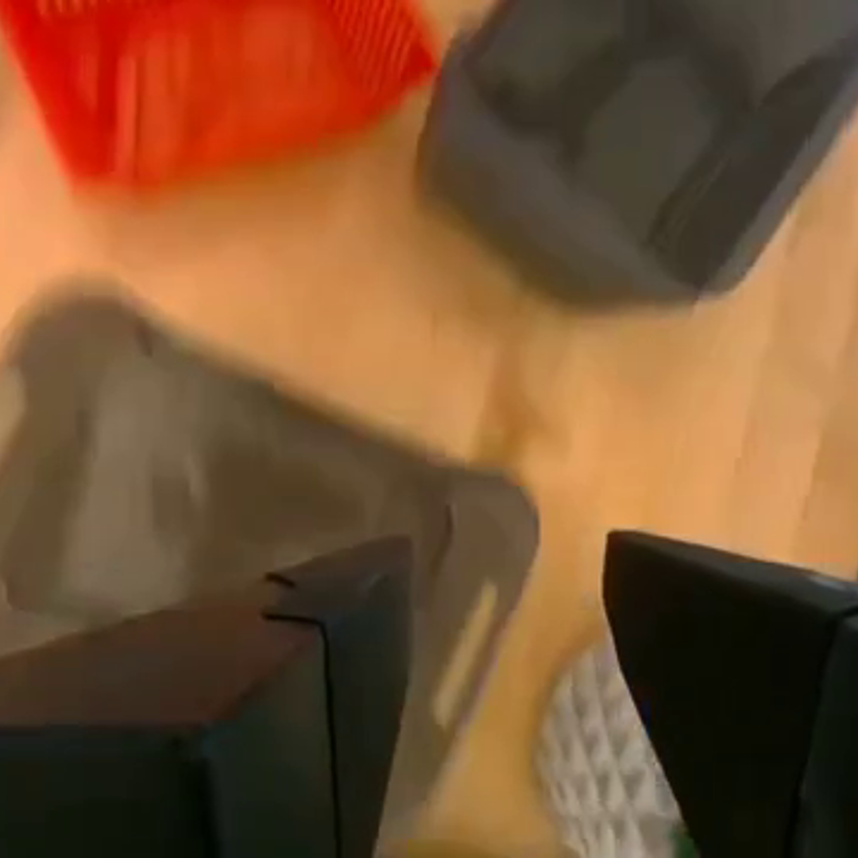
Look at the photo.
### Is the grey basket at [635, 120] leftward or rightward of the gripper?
right

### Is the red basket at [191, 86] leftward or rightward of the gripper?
left

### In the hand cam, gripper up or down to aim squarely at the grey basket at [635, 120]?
up

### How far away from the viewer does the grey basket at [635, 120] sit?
0.351 m

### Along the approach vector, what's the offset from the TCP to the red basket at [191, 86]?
0.269 m

